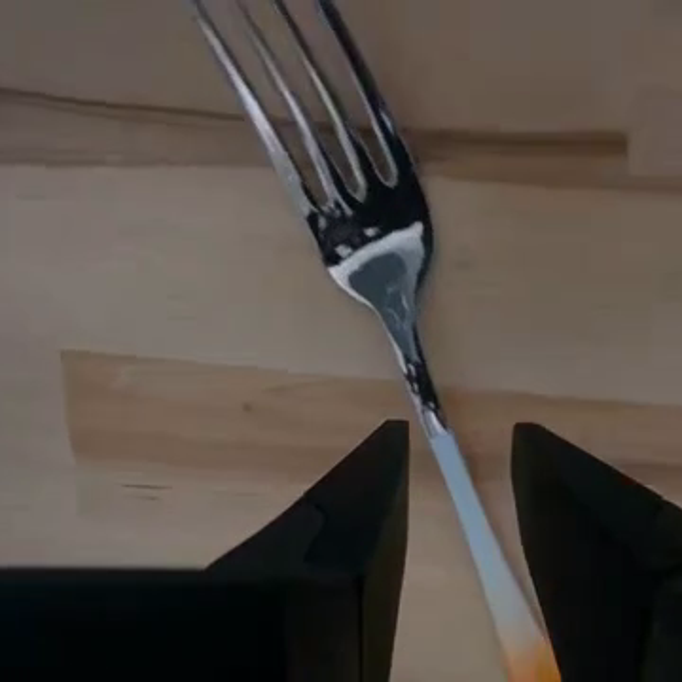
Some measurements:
**Question:** how far forward along the tool axis is the orange-handled fork near (379, 266) relative to the finger tips
No need to be exact. Spell it out.
**Answer:** three centimetres

**Question:** Verify: TCP axis passes within 2 centimetres of the orange-handled fork near (379, 266). True or false?
**Answer:** false

